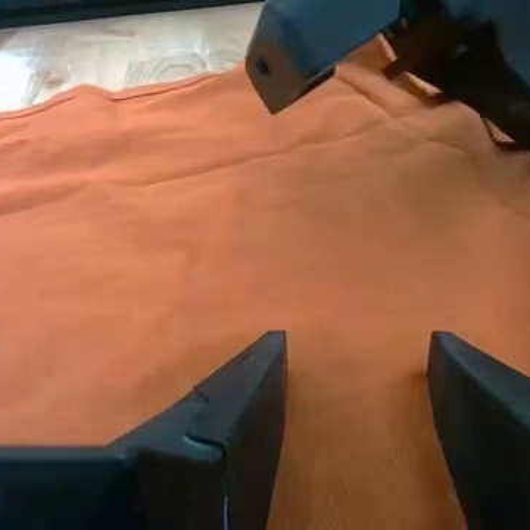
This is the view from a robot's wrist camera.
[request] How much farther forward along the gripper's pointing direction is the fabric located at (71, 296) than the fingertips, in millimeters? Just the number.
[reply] 29
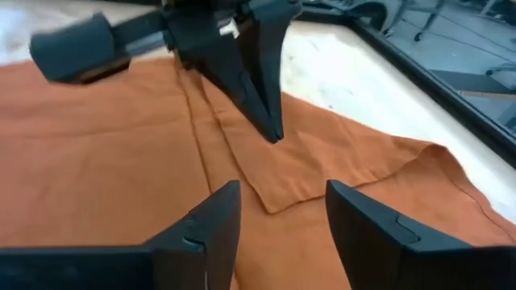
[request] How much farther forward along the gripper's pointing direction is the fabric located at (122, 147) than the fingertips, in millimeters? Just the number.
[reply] 84
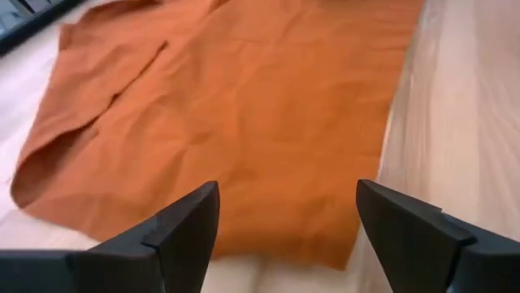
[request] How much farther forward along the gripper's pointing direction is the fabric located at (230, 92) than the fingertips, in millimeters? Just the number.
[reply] 122
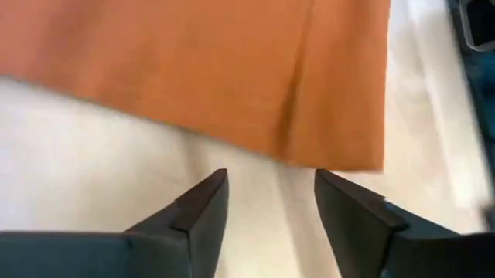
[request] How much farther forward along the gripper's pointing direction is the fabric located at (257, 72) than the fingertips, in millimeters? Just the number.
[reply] 49
